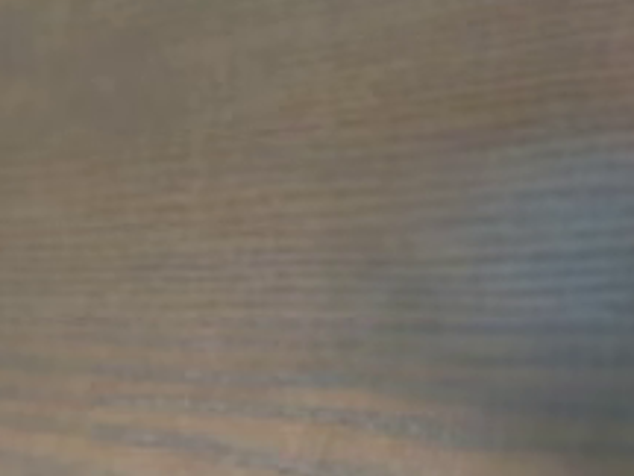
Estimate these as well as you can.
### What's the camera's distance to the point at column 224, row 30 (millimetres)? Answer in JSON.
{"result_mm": 300}

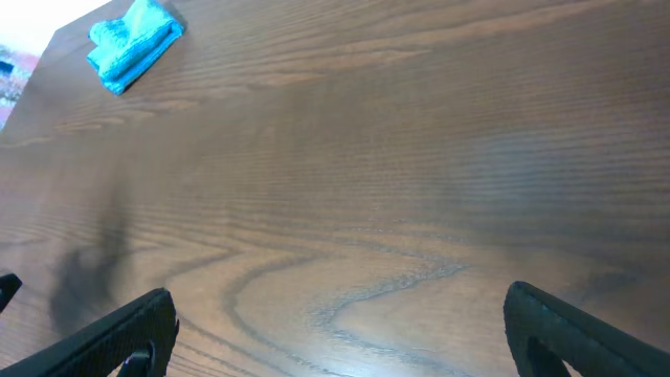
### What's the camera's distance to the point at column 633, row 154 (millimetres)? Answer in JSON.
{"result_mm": 194}

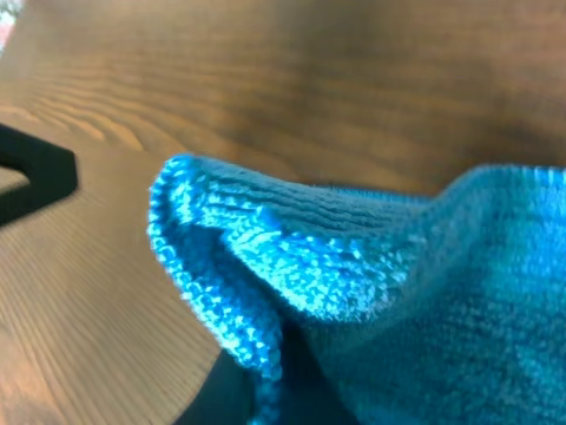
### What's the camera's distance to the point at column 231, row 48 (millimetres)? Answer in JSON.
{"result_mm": 243}

